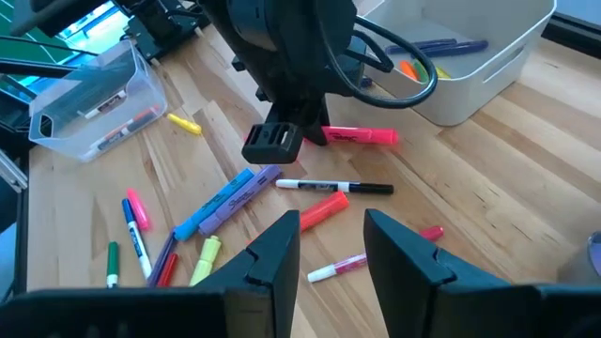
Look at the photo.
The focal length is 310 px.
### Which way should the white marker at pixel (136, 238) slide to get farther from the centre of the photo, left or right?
left

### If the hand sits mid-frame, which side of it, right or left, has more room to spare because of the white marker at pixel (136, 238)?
right

